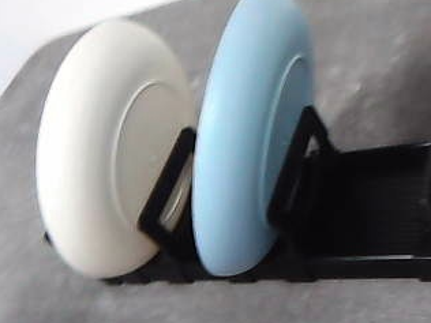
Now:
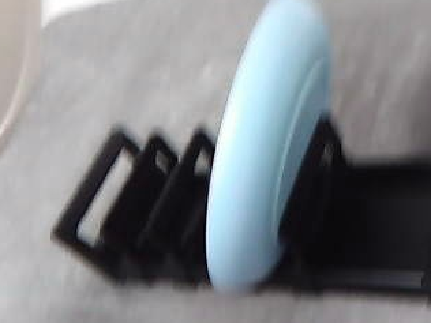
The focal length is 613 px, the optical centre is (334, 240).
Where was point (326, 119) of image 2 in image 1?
[314, 106]
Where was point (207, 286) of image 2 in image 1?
[202, 280]
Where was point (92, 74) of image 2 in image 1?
hidden
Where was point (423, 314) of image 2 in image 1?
[415, 287]
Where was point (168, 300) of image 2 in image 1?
[165, 296]
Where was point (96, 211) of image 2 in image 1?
hidden
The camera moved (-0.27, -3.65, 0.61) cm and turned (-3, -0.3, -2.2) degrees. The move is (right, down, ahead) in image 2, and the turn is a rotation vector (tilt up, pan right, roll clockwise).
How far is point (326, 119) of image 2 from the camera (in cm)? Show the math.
In image 1: (314, 106)
Lens distortion: small
With the camera's turn undone = (314, 106) rotated by (3, 0.3, 2.2) degrees = (323, 71)
Parallax in y = 71 − 119 = -48 px
Pixels from centre = 71 − 240 = -169 px
Depth = (focal length × move down − pixels from centre × move ahead) ÷ parallax = (613 × (-3.65) − (-169) × 0.61) ÷ (-48) = (-2237.45 − (-103.09)) ÷ (-48) = -2134.36 ÷ (-48) = 44.5 cm
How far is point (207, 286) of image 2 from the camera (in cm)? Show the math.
In image 1: (202, 280)
Lens distortion: small
With the camera's turn undone = (202, 280) rotated by (3, 0.3, 2.2) degrees = (205, 243)
Parallax in y = 243 − 286 = -43 px
Pixels from centre = 243 − 240 = 3 px
Depth = (focal length × move down − pixels from centre × move ahead) ÷ parallax = (613 × (-3.65) − 3 × 0.61) ÷ (-43) = (-2237.45 − 1.83) ÷ (-43) = -2239.28 ÷ (-43) = 52.1 cm
